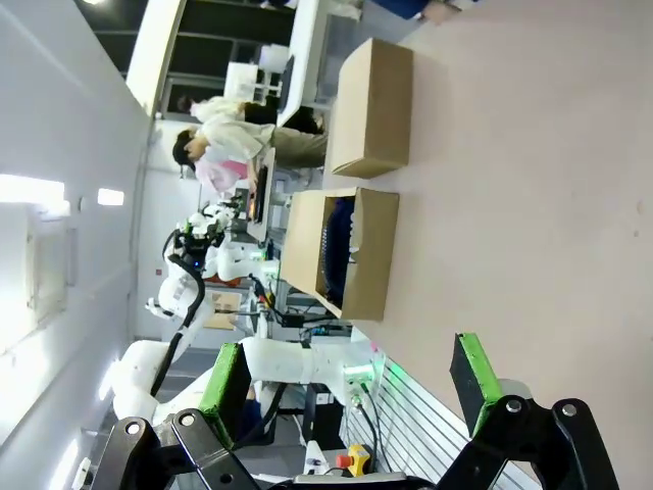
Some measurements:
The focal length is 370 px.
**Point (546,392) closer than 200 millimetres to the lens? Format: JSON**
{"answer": false}

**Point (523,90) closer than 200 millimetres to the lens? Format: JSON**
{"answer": false}

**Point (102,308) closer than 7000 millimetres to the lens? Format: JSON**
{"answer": true}

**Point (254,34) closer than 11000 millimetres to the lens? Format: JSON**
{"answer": true}

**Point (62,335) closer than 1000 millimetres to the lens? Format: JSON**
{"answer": false}

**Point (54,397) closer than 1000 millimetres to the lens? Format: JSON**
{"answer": false}

